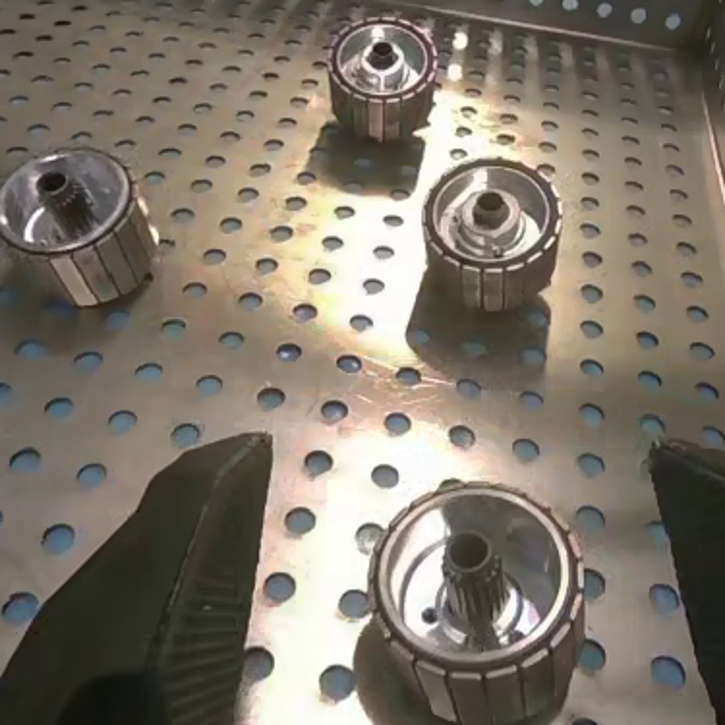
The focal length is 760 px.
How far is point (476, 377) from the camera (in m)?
0.185
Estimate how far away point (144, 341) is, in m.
0.184
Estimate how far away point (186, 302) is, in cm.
19.5
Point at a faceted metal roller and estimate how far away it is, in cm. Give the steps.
Location: (68, 209)
Opposite edges: (39, 158), (114, 298)
Apparent size = sqrt((114 - 39)**2 + (298 - 158)**2) = 159 px
Real size ~ 3.9 cm
Distance = focal length * real size / apparent size = 760 * 3.9 / 159 = 18.6 cm
